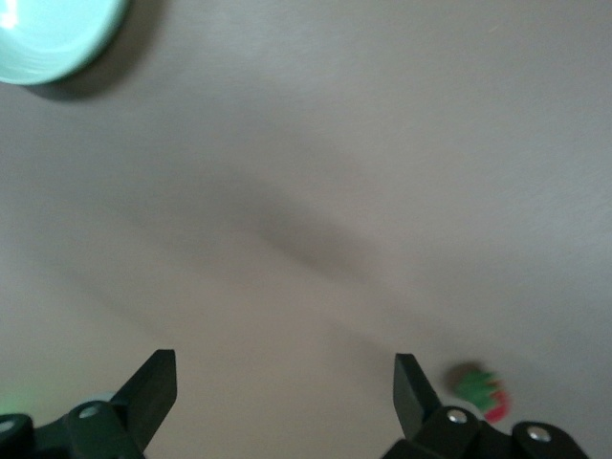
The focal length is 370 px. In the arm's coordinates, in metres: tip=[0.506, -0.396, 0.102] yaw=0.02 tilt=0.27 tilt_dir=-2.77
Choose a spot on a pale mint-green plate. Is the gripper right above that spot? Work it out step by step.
Pale mint-green plate: pixel (50, 37)
Going straight down, the gripper lands at: (331, 294)
Gap right in the picture ~ -0.210 m
Gap up in the picture ~ 0.190 m
Picture right, in the arm's axes = (cos(yaw), sin(yaw)) = (cos(0.02), sin(0.02)) = (1.000, 0.020)
Picture up, in the arm's axes = (-sin(yaw), cos(yaw)) = (-0.020, 1.000)
Move = gap right * picture right + gap up * picture up = -0.210 * (1.000, 0.020) + 0.190 * (-0.020, 1.000) = (-0.214, 0.186) m
Target = tip + move = (0.506, -0.396) + (-0.214, 0.186) = (0.292, -0.210) m
Length of the move = sqrt((-0.214)**2 + 0.186**2) = 0.284 m
Lined up (within 0.02 m)? 0.284 >= 0.02, so no
